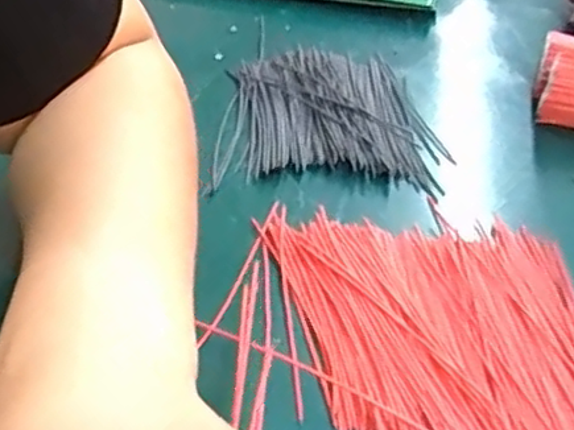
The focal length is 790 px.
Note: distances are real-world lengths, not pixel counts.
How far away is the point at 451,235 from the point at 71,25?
194 millimetres

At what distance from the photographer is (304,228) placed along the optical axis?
1.185 feet

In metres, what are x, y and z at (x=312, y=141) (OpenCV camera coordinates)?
(0.014, -0.039, 0.418)

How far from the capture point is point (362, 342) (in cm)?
30.7

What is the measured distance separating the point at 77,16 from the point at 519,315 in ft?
0.695

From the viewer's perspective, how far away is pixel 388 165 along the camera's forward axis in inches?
16.02

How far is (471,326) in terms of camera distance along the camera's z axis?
1.052ft

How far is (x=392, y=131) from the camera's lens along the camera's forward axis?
16.52 inches

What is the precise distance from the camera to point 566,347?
1.036 feet

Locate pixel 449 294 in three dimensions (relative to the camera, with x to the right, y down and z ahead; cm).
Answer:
(6.9, 3.3, 33.3)

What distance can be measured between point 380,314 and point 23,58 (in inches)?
6.51

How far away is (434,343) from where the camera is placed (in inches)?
12.09

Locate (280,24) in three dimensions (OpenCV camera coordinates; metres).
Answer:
(-0.004, -0.133, 0.543)

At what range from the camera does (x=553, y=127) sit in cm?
45.3

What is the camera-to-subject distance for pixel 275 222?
367mm
